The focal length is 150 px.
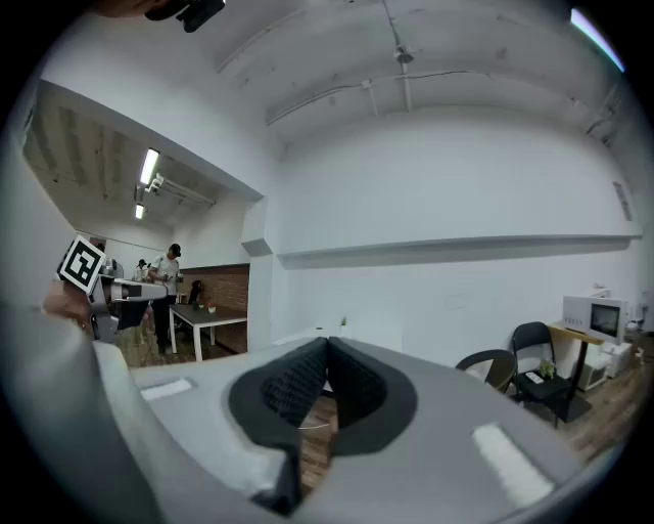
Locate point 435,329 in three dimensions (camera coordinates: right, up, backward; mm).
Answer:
(868, -542, -1038)

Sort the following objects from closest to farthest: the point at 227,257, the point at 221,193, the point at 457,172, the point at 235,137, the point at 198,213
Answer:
1. the point at 457,172
2. the point at 235,137
3. the point at 227,257
4. the point at 221,193
5. the point at 198,213

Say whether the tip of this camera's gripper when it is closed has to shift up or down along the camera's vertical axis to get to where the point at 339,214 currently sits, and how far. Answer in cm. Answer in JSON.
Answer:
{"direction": "up", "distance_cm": 49.2}

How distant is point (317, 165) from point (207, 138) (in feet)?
3.886

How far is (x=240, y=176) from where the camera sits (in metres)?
1.356

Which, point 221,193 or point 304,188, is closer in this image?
point 304,188

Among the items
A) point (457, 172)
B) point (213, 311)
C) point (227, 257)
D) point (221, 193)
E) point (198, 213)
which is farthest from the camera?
point (198, 213)

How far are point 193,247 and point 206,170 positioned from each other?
110.49 inches

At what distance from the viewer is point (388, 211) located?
1.199m

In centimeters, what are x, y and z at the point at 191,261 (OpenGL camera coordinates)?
(-320.9, 0.8, -292.4)

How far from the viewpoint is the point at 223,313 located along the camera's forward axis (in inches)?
70.86

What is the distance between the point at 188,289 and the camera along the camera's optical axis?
311.9 centimetres

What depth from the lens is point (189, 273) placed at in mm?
3161

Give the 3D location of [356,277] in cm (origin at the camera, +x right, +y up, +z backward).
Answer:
(25.7, -14.8, -139.8)

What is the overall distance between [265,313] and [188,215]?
4.555 m

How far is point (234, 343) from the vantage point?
2.037 metres

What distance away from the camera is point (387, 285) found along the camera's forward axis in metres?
1.266

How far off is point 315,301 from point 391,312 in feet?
2.444

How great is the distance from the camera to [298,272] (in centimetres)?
168.0

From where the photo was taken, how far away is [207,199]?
2868 millimetres

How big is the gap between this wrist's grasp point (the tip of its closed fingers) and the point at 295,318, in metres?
1.634

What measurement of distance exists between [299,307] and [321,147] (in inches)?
75.42

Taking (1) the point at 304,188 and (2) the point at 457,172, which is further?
(1) the point at 304,188

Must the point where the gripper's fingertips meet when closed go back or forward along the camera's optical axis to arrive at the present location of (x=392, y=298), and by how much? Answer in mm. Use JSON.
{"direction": "forward", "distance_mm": 1124}

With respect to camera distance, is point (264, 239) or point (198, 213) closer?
point (264, 239)

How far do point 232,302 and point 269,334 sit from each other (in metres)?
1.132

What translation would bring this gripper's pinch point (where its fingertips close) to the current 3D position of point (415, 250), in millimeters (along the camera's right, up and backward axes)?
(753, 152, -1106)
